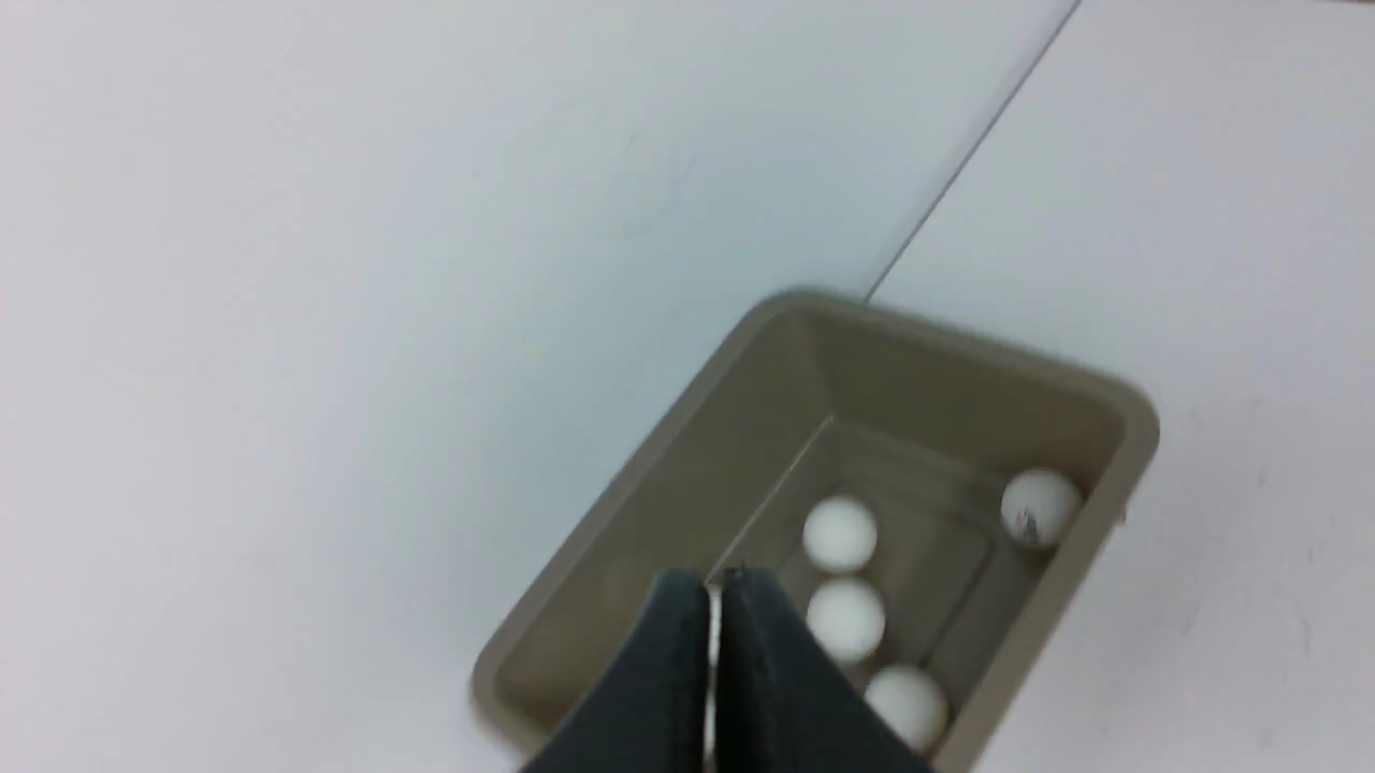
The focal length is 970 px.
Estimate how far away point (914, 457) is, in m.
0.568
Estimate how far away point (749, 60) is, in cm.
48.1
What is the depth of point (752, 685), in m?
0.090
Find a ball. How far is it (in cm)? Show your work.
Position in the image: (842, 527)
Edge pixels: (840, 495), (840, 573)
Span in the image = 573 − 495 = 78 px
Real span ≈ 4.2 cm
Depth = focal length × real span ÷ span in the image = 970 × 4.2 ÷ 78 = 52.2 cm
